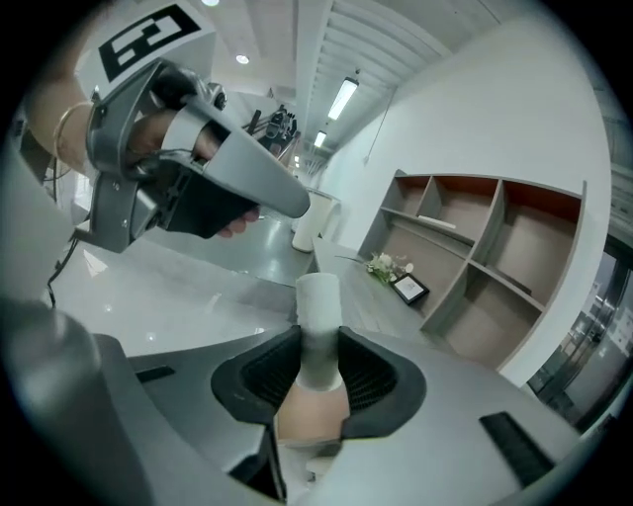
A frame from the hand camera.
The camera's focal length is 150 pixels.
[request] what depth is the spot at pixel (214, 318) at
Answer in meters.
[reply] Close to 0.851 m.
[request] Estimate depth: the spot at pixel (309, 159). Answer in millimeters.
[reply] Looks like 3864 mm.
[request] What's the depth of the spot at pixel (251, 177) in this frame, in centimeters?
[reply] 7.9 cm.
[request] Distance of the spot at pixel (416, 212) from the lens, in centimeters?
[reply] It's about 56.7 cm away.
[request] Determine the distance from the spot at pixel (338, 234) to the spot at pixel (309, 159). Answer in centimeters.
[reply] ~329.9 cm
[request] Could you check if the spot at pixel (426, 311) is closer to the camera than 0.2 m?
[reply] no
